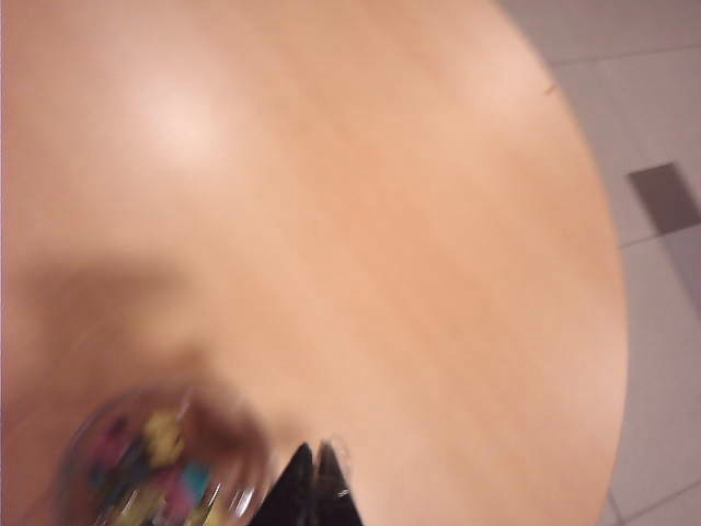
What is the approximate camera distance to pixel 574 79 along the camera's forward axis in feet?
4.954

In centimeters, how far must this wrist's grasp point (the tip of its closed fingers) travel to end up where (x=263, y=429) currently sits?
22.7

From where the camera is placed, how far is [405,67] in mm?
419

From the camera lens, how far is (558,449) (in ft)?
1.150

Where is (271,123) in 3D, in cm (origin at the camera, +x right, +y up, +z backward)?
(-6.4, 10.3, -37.1)

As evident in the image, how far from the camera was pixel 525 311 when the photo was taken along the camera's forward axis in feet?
1.236

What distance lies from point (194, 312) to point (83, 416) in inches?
3.27

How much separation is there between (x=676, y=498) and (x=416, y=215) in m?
1.190

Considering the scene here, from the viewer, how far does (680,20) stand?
5.687ft

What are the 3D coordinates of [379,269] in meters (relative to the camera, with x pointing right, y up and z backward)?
(0.016, -0.005, -0.357)

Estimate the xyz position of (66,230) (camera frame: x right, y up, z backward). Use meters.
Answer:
(-0.182, 0.019, -0.313)

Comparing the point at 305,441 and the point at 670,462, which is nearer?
the point at 305,441

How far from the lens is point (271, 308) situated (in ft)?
1.082

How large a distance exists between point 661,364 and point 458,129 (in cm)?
113.7

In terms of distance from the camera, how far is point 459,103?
422 mm

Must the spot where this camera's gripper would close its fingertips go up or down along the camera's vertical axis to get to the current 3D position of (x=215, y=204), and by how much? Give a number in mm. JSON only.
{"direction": "up", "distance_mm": 76}

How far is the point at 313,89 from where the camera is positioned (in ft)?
1.278

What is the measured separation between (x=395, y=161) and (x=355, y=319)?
0.130 meters

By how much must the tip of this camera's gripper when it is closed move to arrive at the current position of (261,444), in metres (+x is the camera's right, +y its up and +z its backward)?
(-0.049, -0.074, -0.209)

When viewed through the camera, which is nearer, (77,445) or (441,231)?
(77,445)

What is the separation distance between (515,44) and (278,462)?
1.333 feet

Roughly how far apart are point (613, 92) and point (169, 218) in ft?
5.196

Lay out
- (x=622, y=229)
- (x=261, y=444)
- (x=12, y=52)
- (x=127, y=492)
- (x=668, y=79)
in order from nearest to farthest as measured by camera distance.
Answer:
(x=127, y=492), (x=261, y=444), (x=12, y=52), (x=622, y=229), (x=668, y=79)

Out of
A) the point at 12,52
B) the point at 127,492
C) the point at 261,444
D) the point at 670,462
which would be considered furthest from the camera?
the point at 670,462

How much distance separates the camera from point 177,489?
0.274 m

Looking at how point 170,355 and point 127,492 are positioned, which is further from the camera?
point 170,355

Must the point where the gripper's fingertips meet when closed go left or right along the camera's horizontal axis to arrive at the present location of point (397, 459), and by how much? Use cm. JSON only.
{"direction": "right", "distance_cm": 3.5}
